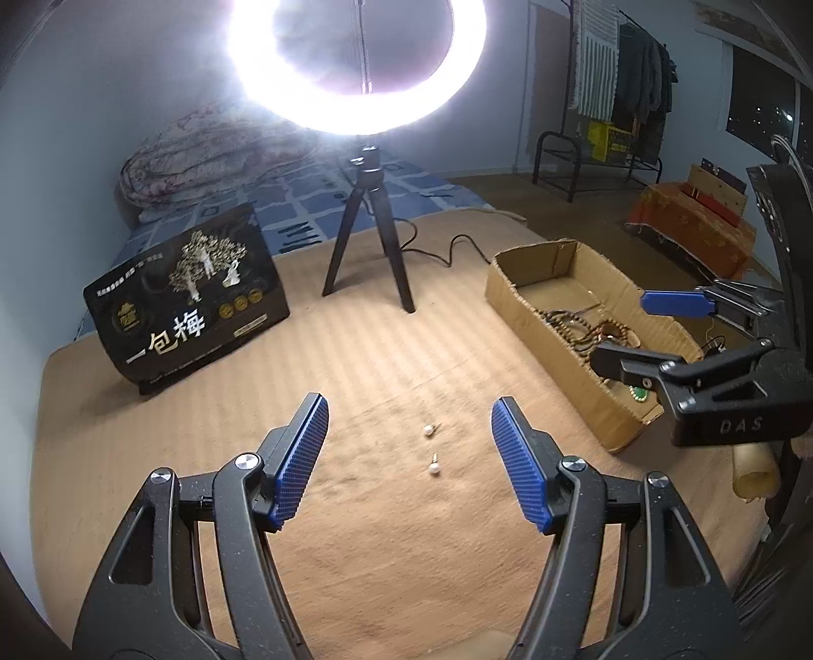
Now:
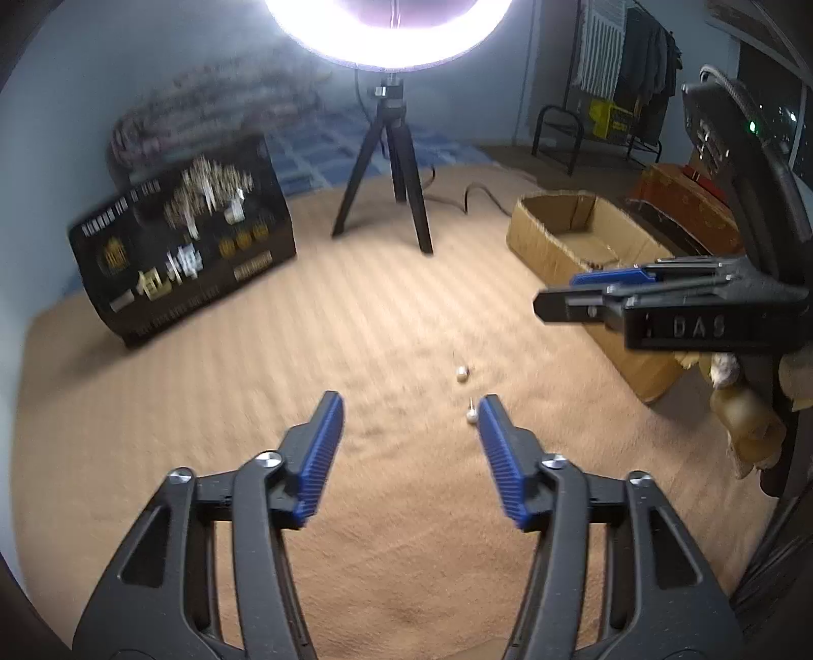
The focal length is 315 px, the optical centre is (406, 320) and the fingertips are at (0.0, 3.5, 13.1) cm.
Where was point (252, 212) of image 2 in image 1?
[246, 277]
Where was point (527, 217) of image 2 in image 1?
[500, 275]
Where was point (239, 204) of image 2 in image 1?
[234, 270]
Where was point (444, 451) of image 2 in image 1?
[408, 497]
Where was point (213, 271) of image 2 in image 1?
[214, 329]
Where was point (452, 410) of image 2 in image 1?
[417, 463]
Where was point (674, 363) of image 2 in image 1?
[632, 419]
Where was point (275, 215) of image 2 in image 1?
[267, 278]
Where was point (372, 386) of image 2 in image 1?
[350, 440]
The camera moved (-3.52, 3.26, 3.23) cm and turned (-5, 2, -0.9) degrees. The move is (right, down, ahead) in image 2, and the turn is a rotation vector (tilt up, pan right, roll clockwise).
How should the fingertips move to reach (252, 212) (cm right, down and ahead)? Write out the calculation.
In image 1: (246, 277)
Lens distortion: too large to triangulate
Estimated depth ~ 28.2 cm
Right of the camera ~ -15.9 cm
Down from the camera ~ -11.1 cm
From the fingertips = (right, down, depth) - fingertips = (-15.9, -11.1, 28.2) - (0.0, 3.5, 13.1) = (-15.9, -14.6, 15.1) cm
Between the fingers? no
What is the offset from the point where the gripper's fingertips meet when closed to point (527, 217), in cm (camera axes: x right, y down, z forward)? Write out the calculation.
In image 1: (500, 275)
Lens distortion: too large to triangulate
Estimated depth ~ 30.7 cm
Right of the camera ~ 13.0 cm
Down from the camera ~ -11.1 cm
From the fingertips = (right, down, depth) - fingertips = (13.0, -11.1, 30.7) - (0.0, 3.5, 13.1) = (13.0, -14.6, 17.6) cm
Between the fingers? no
